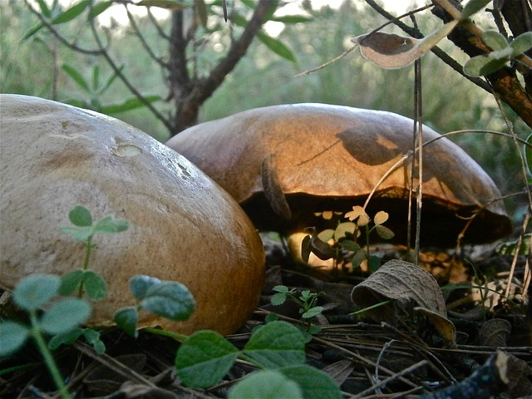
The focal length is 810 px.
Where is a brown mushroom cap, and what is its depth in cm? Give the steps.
Position in the image: (342, 169)
Endpoints: (172, 139), (501, 204)
Size in pixels = sqrt((501 - 172)^2 + (204 - 139)^2) = 335 px
Real size: about 12.4 cm
Depth = focal length * real size / size in pixels = 810 * 12.4 / 335 = 30.0 cm
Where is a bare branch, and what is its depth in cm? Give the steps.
Position in the image: (143, 40)
Endpoints: (124, 4), (162, 67)
Size in pixels = sqrt((162 - 124)^2 + (67 - 4)^2) = 74 px
Real size: about 3.9 cm
Depth = focal length * real size / size in pixels = 810 * 3.9 / 74 = 42.7 cm
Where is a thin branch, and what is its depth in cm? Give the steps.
Position in the image: (125, 79)
Endpoints: (91, 4), (169, 129)
Size in pixels = sqrt((169 - 91)^2 + (129 - 4)^2) = 147 px
Real size: about 7.7 cm
Depth = focal length * real size / size in pixels = 810 * 7.7 / 147 = 42.4 cm
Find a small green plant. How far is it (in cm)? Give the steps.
Position in the image: (86, 238)
Endpoints: (81, 297), (88, 209)
Size in pixels = sqrt((88 - 81)^2 + (297 - 209)^2) = 88 px
Real size: about 2.3 cm
Depth = focal length * real size / size in pixels = 810 * 2.3 / 88 = 21.2 cm
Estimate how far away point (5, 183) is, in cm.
22.8
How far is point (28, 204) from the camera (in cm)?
22.4
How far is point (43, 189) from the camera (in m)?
0.227
